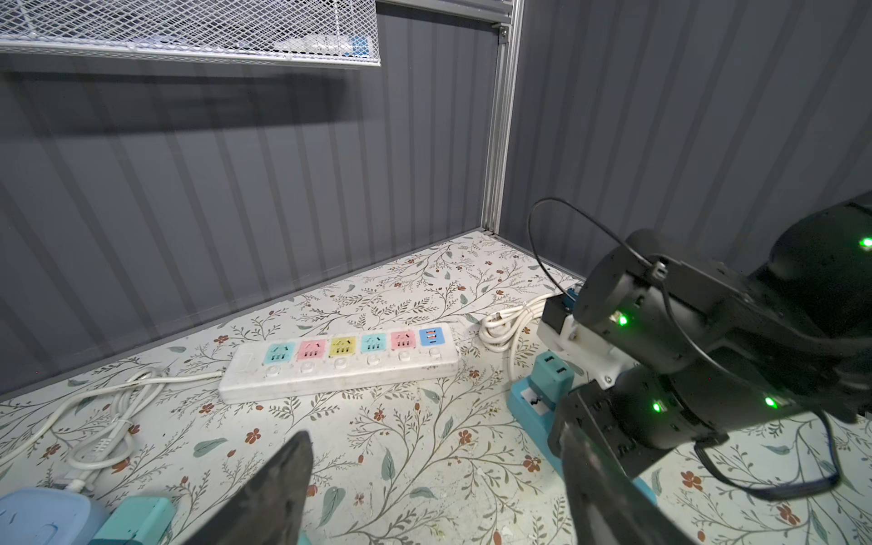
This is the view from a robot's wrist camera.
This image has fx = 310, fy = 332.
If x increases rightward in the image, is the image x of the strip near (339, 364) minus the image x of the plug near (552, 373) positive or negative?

negative

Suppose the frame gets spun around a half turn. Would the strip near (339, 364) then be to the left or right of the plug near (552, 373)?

right

